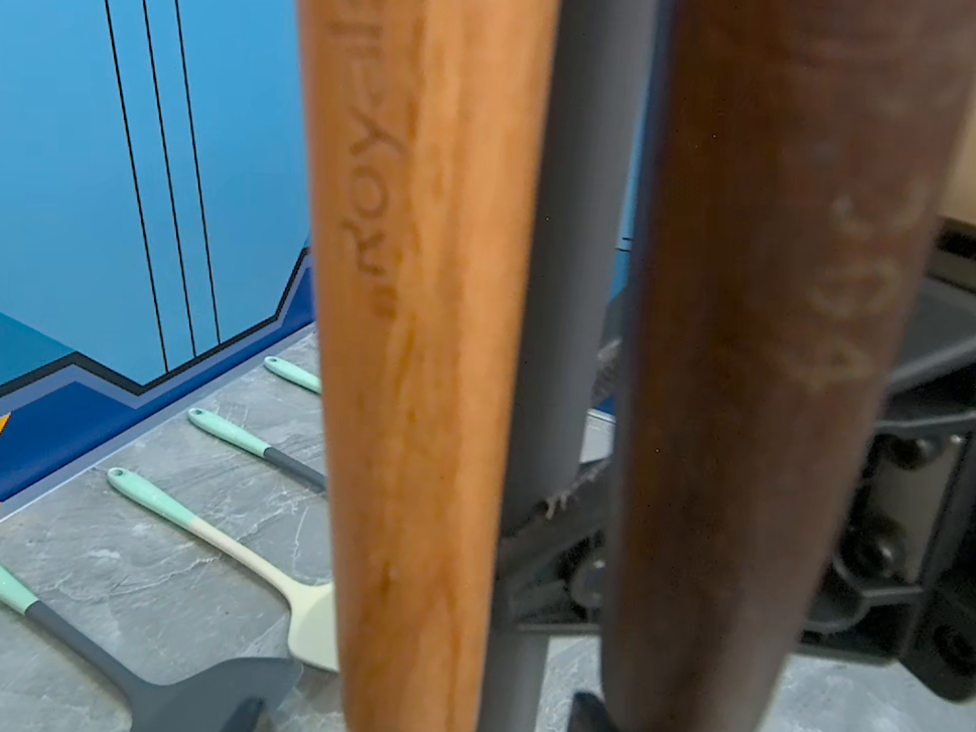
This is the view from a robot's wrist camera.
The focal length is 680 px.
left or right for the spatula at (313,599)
Left.

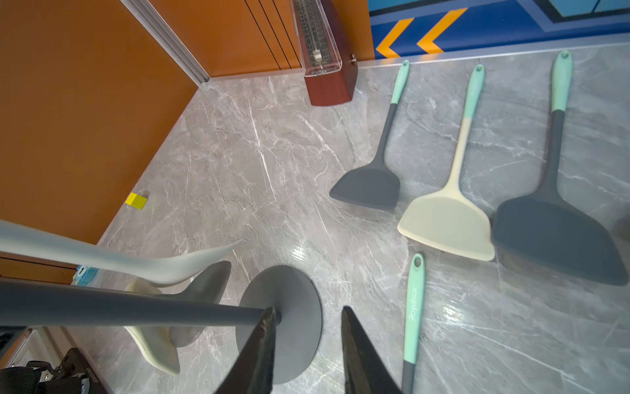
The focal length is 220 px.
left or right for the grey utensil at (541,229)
Right.

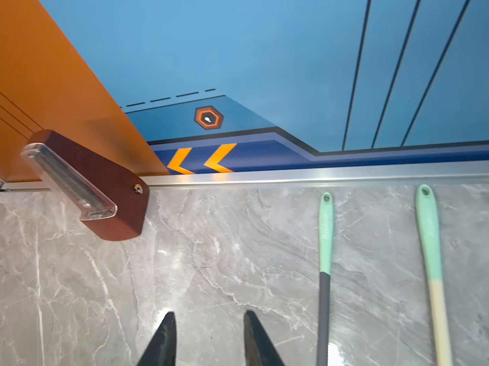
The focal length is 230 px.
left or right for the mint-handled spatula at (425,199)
Right.

